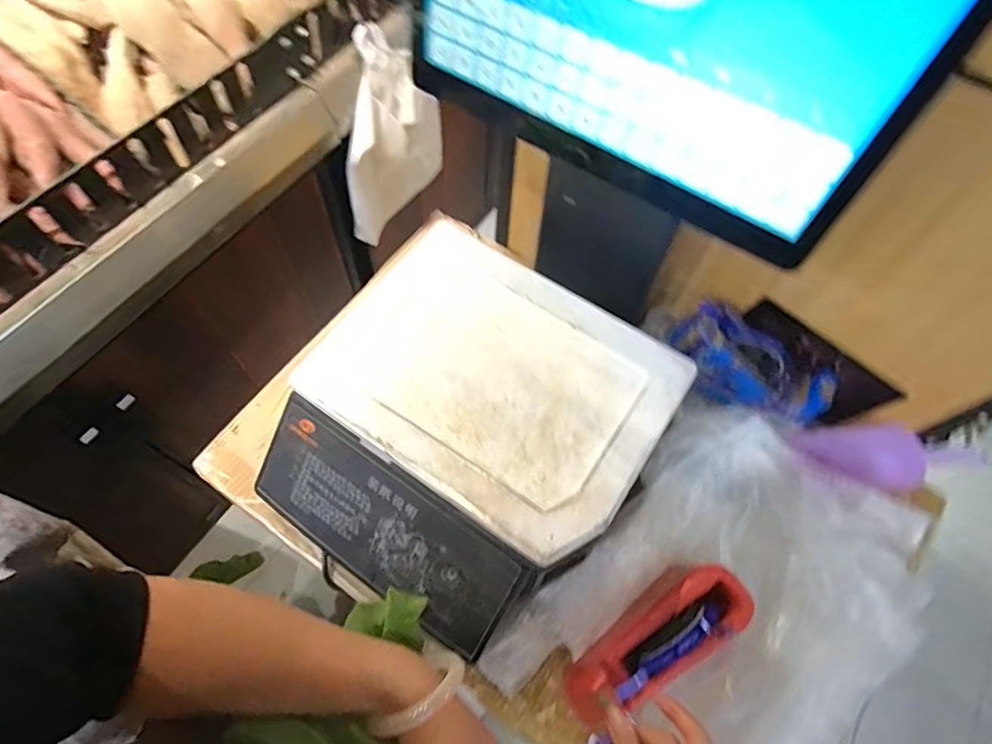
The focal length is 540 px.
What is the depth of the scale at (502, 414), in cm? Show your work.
Endpoints: (563, 288), (356, 582)
Actual size ≈ 40.7 cm
Size in pixels = √((563 - 356)² + (582 - 288)²) = 360 px
Depth = focal length × actual size / size in pixels = 540 × 40.7 / 360 = 61.0 cm
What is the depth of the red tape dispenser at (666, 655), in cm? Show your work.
Endpoints: (570, 708), (737, 578)
Actual size ≈ 22.3 cm
Size in pixels = √((737 - 570)² + (708 - 578)²) = 212 px
Depth = focal length × actual size / size in pixels = 540 × 22.3 / 212 = 56.8 cm
